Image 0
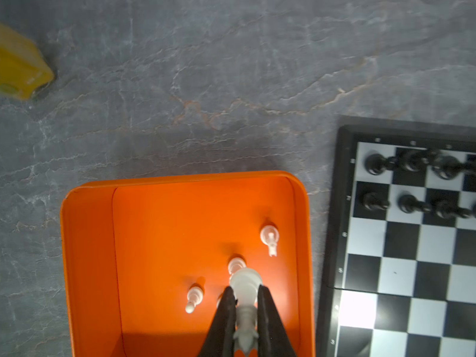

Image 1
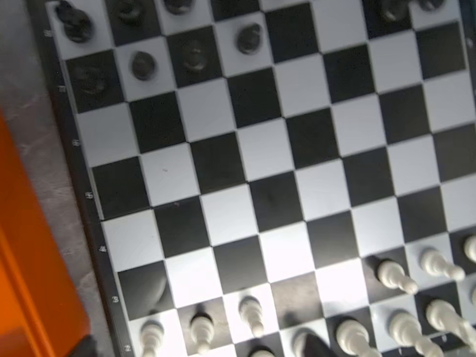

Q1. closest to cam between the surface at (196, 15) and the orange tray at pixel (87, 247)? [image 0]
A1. orange tray at pixel (87, 247)

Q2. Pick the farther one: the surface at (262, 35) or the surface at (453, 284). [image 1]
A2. surface at (453, 284)

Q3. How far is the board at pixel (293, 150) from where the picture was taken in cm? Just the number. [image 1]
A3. 21.5

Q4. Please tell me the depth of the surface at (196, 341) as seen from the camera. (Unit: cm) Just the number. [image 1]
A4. 20.6

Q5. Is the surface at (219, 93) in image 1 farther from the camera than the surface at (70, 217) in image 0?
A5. yep

